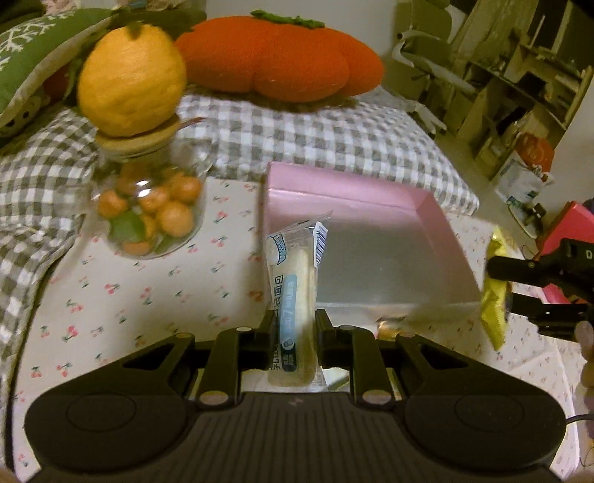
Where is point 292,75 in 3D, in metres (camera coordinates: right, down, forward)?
(-0.002, -0.230, 0.308)

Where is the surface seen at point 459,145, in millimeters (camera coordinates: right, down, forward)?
(1299, -845, 1776)

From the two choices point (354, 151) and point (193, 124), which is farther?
point (354, 151)

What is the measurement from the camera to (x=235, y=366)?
7.5cm

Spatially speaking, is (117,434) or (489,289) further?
(489,289)

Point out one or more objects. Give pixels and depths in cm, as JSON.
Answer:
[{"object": "bread stick packet", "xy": [292, 297], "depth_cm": 13.8}, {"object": "pink box", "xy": [438, 219], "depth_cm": 36.4}]

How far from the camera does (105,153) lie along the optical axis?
18.5 centimetres

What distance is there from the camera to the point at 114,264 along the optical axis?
0.250m

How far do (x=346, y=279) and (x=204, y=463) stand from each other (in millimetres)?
274

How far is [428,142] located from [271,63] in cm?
33.5

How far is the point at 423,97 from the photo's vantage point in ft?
5.302

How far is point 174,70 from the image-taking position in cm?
16.4

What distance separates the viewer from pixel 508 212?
1.340 metres

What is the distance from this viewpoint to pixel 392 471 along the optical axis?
0.117 feet

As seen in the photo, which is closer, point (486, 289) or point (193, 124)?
point (486, 289)

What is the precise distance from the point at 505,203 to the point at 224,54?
182.6 cm

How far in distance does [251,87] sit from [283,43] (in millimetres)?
80

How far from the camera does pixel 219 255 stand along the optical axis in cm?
28.8
